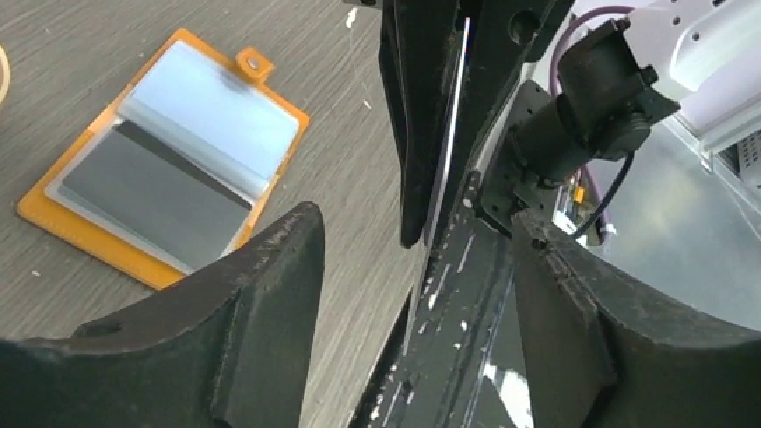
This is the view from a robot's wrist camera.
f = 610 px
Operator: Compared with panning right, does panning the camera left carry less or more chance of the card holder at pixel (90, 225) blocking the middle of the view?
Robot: more
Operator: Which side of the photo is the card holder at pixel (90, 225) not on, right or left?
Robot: right
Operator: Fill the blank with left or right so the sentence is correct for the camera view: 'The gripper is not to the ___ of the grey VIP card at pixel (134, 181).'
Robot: left
